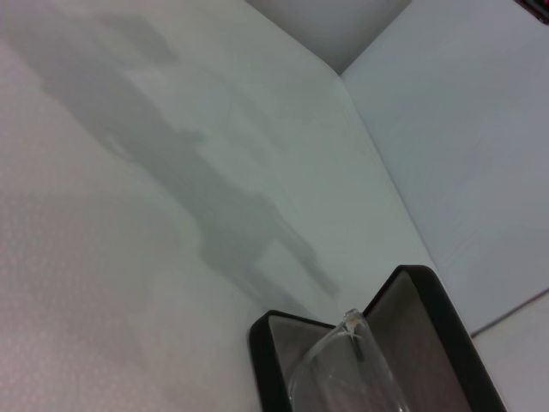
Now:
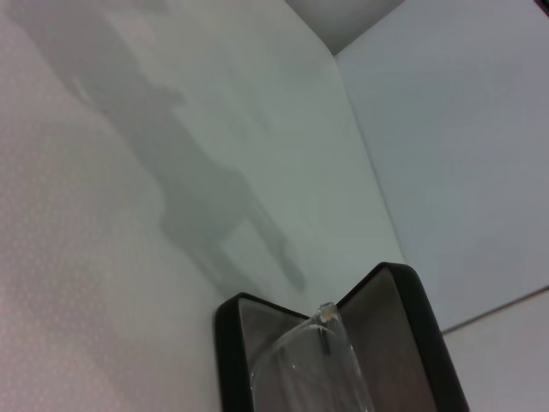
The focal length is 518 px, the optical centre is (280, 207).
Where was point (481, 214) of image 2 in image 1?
[502, 203]
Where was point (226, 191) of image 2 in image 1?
[253, 215]
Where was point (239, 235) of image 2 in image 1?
[270, 253]
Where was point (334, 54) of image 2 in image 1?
[340, 74]
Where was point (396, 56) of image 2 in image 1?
[398, 65]
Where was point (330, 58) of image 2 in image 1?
[336, 78]
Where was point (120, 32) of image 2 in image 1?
[139, 87]
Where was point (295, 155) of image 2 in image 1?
[313, 173]
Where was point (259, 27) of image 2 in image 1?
[264, 61]
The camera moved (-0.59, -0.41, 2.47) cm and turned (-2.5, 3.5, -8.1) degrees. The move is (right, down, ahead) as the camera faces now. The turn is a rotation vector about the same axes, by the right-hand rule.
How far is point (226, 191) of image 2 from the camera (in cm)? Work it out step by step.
Match in image 1: (253, 215)
Lens distortion: small
Corrected for the turn = (253, 215) rotated by (2.5, -3.5, 8.1) degrees = (222, 186)
Disparity in y = 186 − 191 = -5 px, too small to triangulate
Depth by eye ≈ 31.6 cm
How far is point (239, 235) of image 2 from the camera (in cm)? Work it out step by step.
Match in image 1: (270, 253)
Lens distortion: small
Corrected for the turn = (270, 253) rotated by (2.5, -3.5, 8.1) degrees = (234, 226)
Disparity in y = 226 − 235 = -9 px, too small to triangulate
Depth by eye ≈ 30.5 cm
